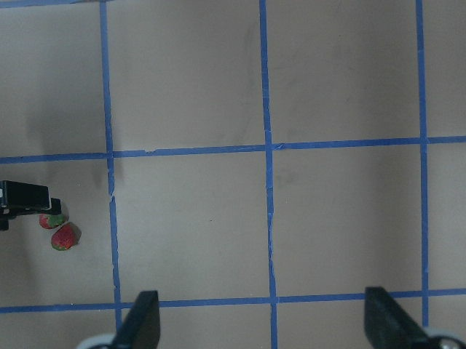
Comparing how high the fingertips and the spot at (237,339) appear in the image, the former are higher.
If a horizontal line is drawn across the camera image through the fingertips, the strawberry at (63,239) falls above it.
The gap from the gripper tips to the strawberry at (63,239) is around 17.1 inches.
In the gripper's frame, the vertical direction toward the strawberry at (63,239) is down.
